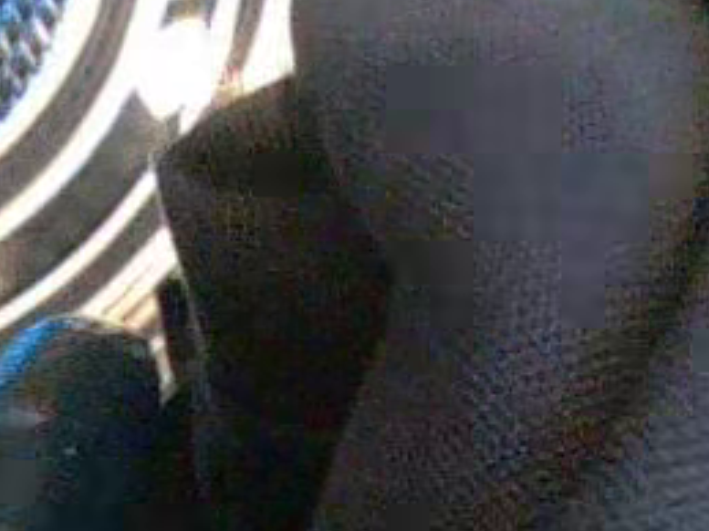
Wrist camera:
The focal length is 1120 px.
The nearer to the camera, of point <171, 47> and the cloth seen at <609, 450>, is the cloth seen at <609, 450>.
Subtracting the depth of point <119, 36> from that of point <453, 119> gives -434 millimetres.
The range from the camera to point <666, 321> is 71 millimetres.
